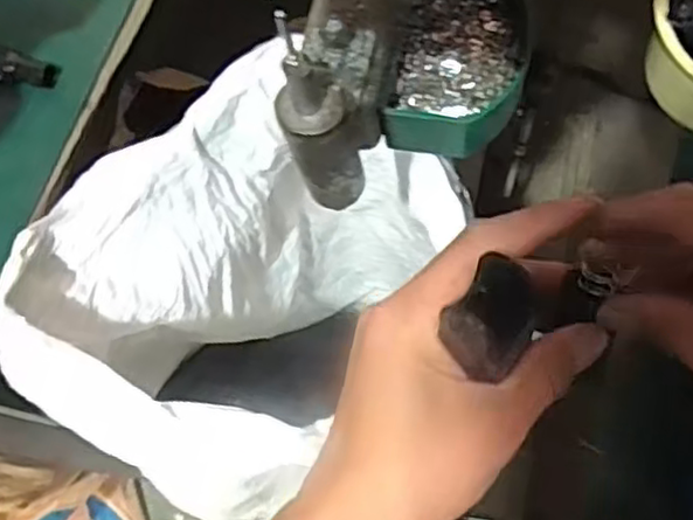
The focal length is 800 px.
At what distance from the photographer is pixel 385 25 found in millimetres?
480

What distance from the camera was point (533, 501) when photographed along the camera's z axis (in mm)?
1173

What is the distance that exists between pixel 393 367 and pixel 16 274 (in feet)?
1.24

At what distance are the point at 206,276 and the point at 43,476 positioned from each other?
19.49 inches

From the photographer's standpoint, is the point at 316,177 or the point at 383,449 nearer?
the point at 383,449

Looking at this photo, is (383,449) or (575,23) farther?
(575,23)

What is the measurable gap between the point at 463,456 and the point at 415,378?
32mm

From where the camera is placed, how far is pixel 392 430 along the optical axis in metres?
0.27

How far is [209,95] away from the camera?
2.094 ft

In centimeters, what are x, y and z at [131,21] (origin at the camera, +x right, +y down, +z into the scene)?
(-16.3, -18.3, 63.0)

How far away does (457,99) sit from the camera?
20.34 inches

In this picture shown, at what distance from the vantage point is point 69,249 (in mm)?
615

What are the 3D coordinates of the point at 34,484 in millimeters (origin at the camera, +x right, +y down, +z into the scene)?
(-384, 278, 1035)

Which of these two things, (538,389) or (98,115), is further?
(98,115)

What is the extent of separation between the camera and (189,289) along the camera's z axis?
0.69 meters

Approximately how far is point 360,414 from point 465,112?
0.953ft

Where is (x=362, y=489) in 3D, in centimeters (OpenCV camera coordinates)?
(0.6, 7.7, 27.0)

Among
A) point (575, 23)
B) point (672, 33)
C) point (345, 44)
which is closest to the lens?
point (345, 44)

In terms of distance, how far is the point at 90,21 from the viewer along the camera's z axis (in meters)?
0.64

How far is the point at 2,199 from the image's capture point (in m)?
0.62

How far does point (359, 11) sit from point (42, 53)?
0.977ft

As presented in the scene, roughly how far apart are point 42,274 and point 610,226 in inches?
17.98

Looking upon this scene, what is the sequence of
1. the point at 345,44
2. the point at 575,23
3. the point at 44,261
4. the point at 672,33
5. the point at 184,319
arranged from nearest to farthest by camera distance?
the point at 345,44
the point at 672,33
the point at 44,261
the point at 184,319
the point at 575,23
